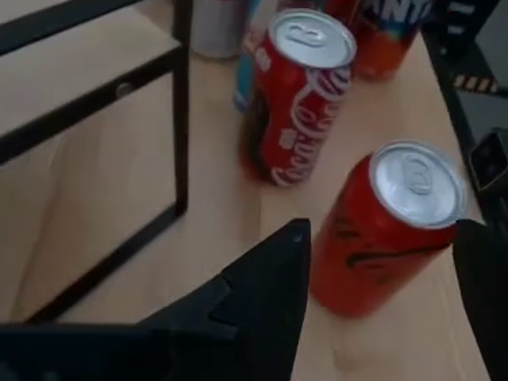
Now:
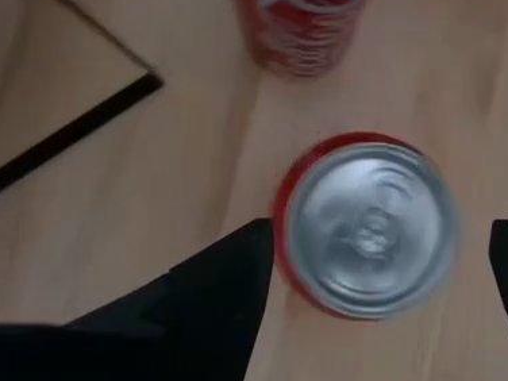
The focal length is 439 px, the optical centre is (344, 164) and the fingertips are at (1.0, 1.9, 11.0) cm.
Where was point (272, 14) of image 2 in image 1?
[301, 107]
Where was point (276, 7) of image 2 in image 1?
[306, 99]
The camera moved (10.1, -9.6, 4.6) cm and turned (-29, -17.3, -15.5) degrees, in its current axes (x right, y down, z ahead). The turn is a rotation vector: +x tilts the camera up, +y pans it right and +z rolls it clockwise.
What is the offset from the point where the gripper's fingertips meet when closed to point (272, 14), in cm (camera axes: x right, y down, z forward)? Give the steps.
In image 1: (301, 107)
Lens distortion: small
Without the rotation = (301, 107) rotated by (29, 17.3, 15.5) degrees = (500, -156)
Parallax in x = 500 - 272 = 228 px
Pixels from centre = 500 - 344 = 156 px
Depth = (focal length · move right - pixels from centre · move ahead) / parallax = (439 · 10.1 - 156 · 4.6) / 228 = (4433.9 - 717.6) / 228 = 3716.3 / 228 = 16.3 cm
Right of the camera = (x - centre x) · depth / focal length = (272 - 344) · 16.3 / 439 = -2.7 cm
Down from the camera = (y - centre y) · depth / focal length = (14 - 164) · 16.3 / 439 = -5.6 cm
From the fingertips = (right, down, depth) - fingertips = (-2.7, -5.6, 16.3) - (1.0, 1.9, 11.0) = (-3.7, -7.5, 5.3) cm
Is that point where the fingertips would close? no
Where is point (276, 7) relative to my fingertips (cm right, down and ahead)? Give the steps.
In image 1: (306, 99)
Lens distortion: small
Without the rotation = (306, 99) rotated by (29, 17.3, 15.5) degrees = (510, -167)
Parallax in x = 510 - 276 = 234 px
Pixels from centre = 510 - 344 = 166 px
Depth = (focal length · move right - pixels from centre · move ahead) / parallax = (439 · 10.1 - 166 · 4.6) / 234 = (4433.9 - 763.6) / 234 = 3670.3 / 234 = 15.7 cm
Right of the camera = (x - centre x) · depth / focal length = (276 - 344) · 15.7 / 439 = -2.4 cm
Down from the camera = (y - centre y) · depth / focal length = (7 - 164) · 15.7 / 439 = -5.6 cm
From the fingertips = (right, down, depth) - fingertips = (-2.4, -5.6, 15.7) - (1.0, 1.9, 11.0) = (-3.4, -7.5, 4.7) cm
Is that point where the fingertips would close? no
